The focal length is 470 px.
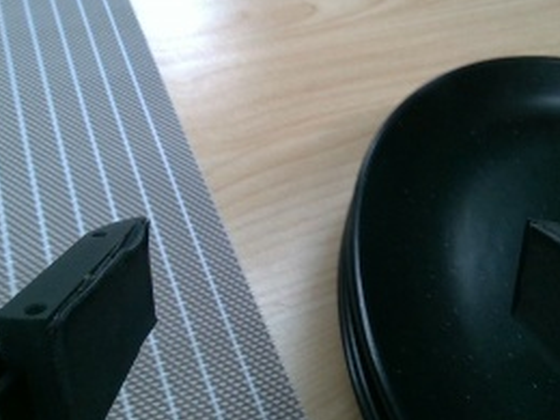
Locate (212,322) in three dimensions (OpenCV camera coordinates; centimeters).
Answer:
(-2.4, 3.9, 16.3)

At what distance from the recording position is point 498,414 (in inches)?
5.45

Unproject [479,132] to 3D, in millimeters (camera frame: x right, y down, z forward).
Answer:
(79, -31, 184)

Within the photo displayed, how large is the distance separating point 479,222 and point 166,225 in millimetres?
119

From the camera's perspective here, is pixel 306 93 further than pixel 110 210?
Yes

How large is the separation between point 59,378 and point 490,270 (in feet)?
0.48

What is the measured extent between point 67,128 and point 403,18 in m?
0.20

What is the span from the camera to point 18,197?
0.18 meters

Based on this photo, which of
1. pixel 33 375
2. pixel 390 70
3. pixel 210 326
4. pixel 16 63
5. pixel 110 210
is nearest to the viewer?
pixel 33 375

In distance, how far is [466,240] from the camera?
0.17 metres

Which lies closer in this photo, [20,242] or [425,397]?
[425,397]

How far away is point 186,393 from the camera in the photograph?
5.87 inches

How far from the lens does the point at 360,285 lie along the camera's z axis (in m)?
0.13

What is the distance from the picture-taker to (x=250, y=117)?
0.22m

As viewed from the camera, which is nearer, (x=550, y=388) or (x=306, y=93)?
(x=550, y=388)

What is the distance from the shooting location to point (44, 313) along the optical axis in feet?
0.21

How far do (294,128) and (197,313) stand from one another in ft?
0.33

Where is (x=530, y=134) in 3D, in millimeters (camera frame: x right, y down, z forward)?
(104, -31, 191)

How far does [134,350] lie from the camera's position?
0.09 meters

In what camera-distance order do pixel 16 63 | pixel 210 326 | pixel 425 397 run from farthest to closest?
1. pixel 16 63
2. pixel 210 326
3. pixel 425 397

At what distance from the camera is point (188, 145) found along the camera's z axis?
0.21 metres

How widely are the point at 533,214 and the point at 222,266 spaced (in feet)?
0.40

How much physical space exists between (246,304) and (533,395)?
0.320 ft
